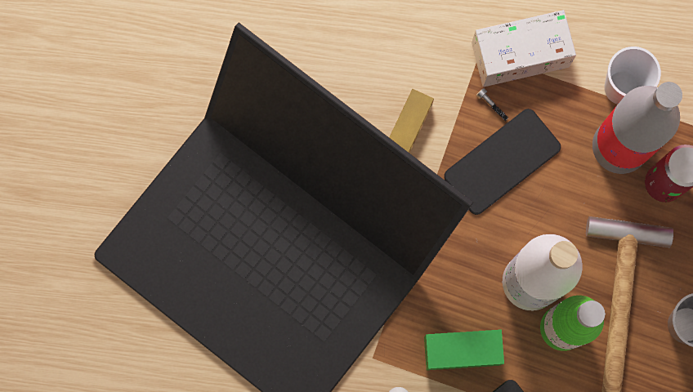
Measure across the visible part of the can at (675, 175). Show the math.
Real span ≈ 5.0 cm
Edge pixels: (661, 159), (687, 189)
Apparent span = √((687 − 661)² + (189 − 159)²) = 40 px
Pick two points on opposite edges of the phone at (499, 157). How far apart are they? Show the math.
Real span ≈ 7.3 cm
Edge pixels: (485, 139), (519, 182)
Apparent span = √((519 − 485)² + (182 − 139)²) = 55 px
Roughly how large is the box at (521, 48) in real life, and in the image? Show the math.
Real span ≈ 12.6 cm
Edge pixels: (476, 59), (570, 37)
Apparent span = √((570 − 476)² + (59 − 37)²) = 97 px
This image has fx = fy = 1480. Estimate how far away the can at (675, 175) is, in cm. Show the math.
Depth = focal length × real span / apparent span = 1480 × 5.0 / 40 = 185.0 cm
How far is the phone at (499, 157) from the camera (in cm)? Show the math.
Depth = focal length × real span / apparent span = 1480 × 7.3 / 55 = 196.4 cm
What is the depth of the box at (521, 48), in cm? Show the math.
Depth = focal length × real span / apparent span = 1480 × 12.6 / 97 = 192.2 cm
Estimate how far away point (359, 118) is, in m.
1.764
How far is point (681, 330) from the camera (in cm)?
193.0
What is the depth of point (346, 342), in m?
1.920
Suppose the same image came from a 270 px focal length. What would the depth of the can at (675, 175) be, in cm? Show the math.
Depth = focal length × real span / apparent span = 270 × 5.0 / 40 = 33.8 cm
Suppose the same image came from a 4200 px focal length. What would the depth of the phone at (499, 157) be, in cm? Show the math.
Depth = focal length × real span / apparent span = 4200 × 7.3 / 55 = 557.5 cm
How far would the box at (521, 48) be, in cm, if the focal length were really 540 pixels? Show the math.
Depth = focal length × real span / apparent span = 540 × 12.6 / 97 = 70.1 cm
